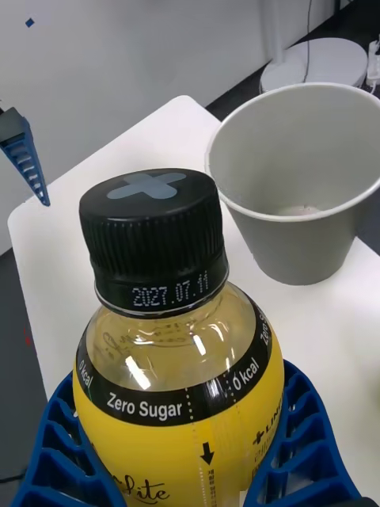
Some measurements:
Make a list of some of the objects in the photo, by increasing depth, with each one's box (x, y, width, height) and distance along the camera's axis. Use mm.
1. gray paper cup: [206, 84, 174, 200]; 501 mm
2. white round stand base: [261, 38, 106, 54]; 1735 mm

